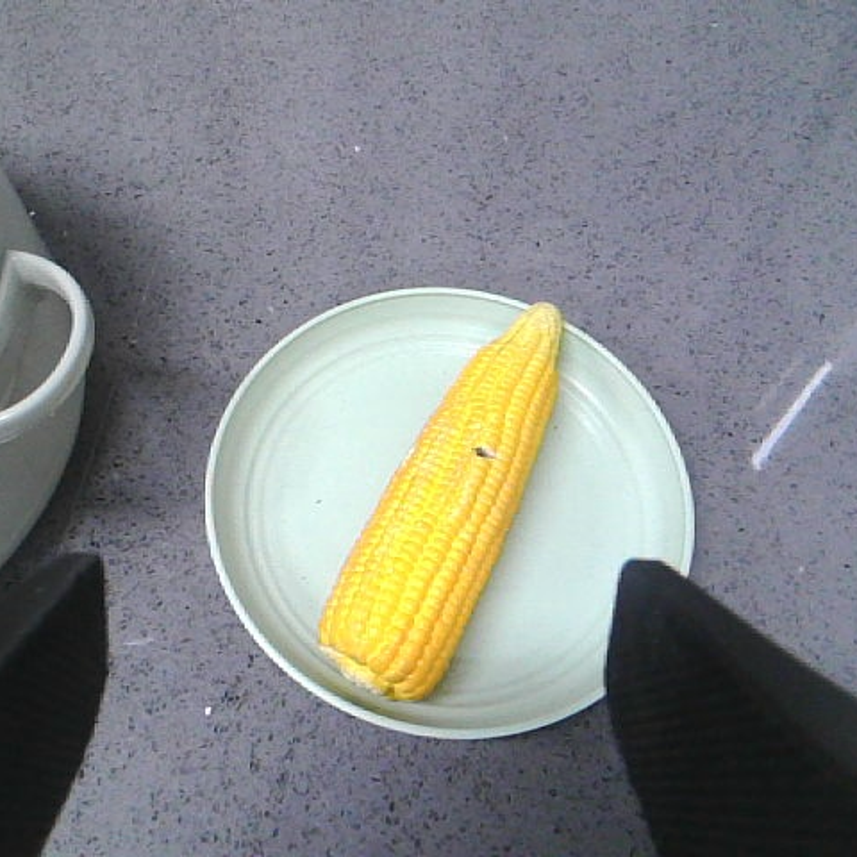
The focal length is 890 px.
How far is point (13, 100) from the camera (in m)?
0.506
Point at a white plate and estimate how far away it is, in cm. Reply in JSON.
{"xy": [324, 418], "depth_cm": 39.4}
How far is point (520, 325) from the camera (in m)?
0.382
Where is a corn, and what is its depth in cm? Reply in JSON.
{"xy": [427, 549], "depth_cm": 32.1}
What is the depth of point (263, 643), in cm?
32.6
